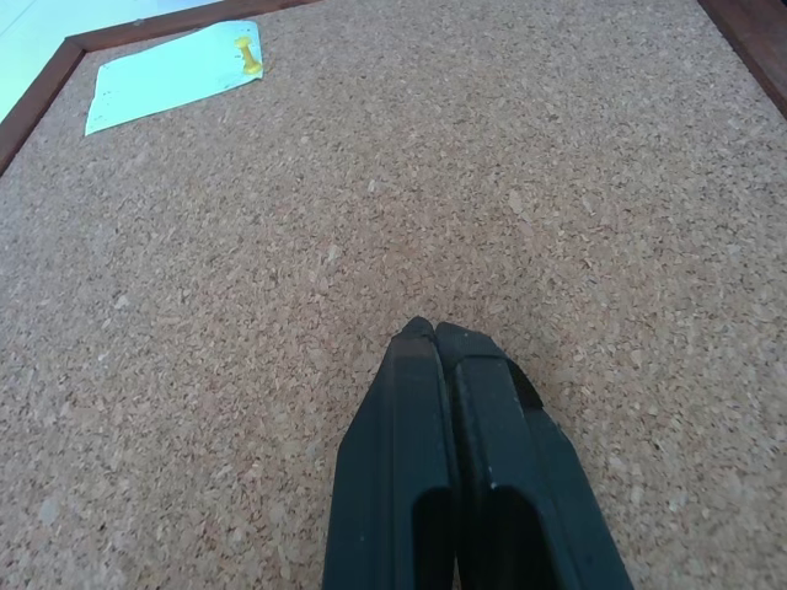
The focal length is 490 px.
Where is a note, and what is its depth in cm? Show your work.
Position in the image: (174, 76)
Edges: (93, 100), (259, 44)
Size in the image = √((259 - 93)² + (100 - 44)²) = 175 px
True size ≈ 7.7 cm
Depth = focal length · true size / size in the image = 490 · 7.7 / 175 = 21.6 cm
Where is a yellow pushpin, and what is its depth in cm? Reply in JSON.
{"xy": [249, 55], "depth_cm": 20.0}
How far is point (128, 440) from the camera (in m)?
0.11
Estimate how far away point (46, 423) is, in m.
0.12
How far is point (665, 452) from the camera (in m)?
0.09
